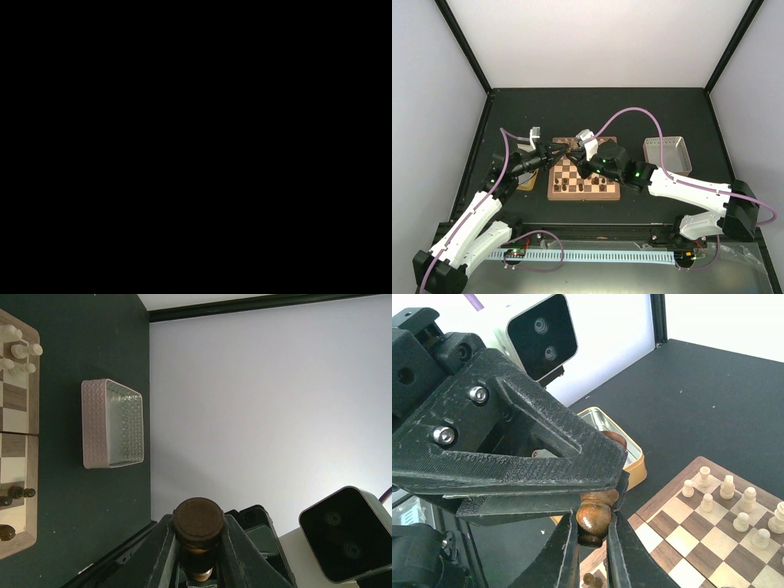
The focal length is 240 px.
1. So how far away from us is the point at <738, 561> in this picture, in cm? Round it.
27 cm
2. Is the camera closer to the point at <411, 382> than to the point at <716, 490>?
Yes
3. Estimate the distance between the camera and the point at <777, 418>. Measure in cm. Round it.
42 cm
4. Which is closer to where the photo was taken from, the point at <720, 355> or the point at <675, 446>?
The point at <675, 446>
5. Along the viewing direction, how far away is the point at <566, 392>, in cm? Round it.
69 cm
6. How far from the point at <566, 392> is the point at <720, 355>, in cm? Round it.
41 cm
